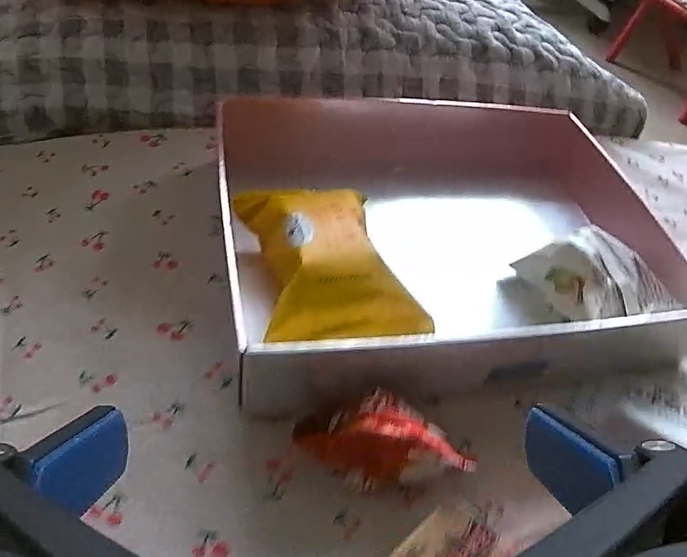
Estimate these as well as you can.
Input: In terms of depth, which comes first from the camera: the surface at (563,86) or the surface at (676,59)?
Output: The surface at (563,86), I think.
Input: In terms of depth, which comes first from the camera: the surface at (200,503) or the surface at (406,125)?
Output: The surface at (200,503), I think.
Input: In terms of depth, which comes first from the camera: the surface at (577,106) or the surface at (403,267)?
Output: The surface at (403,267), I think.
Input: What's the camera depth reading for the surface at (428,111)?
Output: I'd estimate 40.2 centimetres.
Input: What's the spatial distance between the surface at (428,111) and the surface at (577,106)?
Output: About 17.7 centimetres apart.
